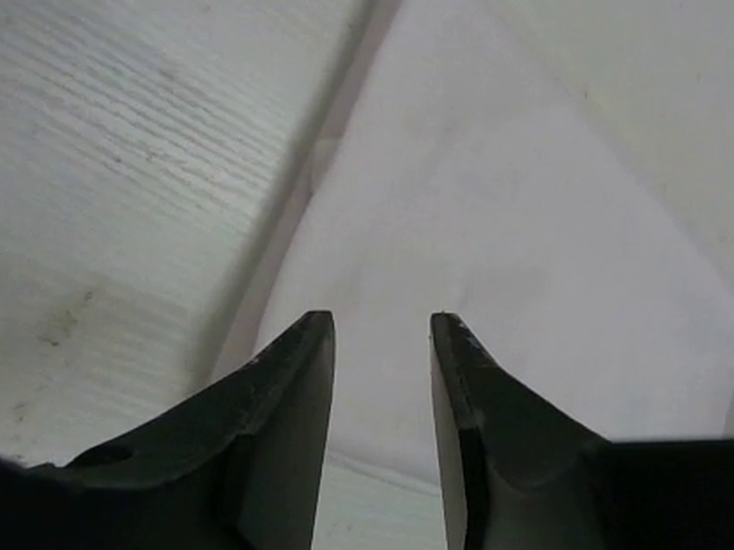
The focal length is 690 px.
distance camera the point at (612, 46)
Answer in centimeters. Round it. approximately 30 centimeters
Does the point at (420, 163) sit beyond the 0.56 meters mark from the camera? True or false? false
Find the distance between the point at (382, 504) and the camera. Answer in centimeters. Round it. approximately 25 centimeters
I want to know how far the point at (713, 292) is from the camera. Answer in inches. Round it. approximately 16 inches
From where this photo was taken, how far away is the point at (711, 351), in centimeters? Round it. approximately 42 centimeters
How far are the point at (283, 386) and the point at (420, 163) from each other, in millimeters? approximately 147 millimeters
